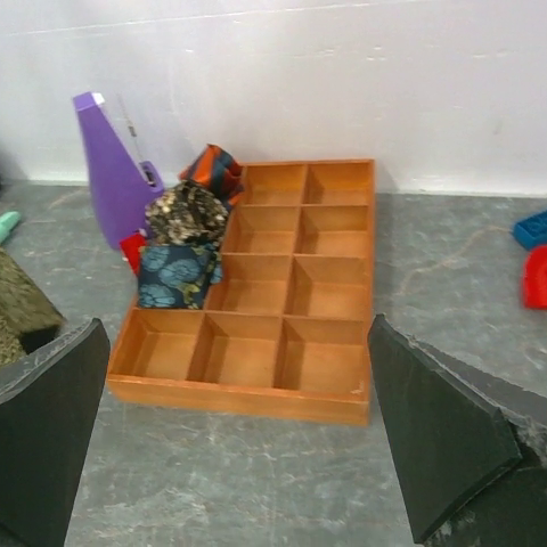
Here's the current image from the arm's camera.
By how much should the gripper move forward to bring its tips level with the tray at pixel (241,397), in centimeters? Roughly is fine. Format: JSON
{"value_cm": 12}
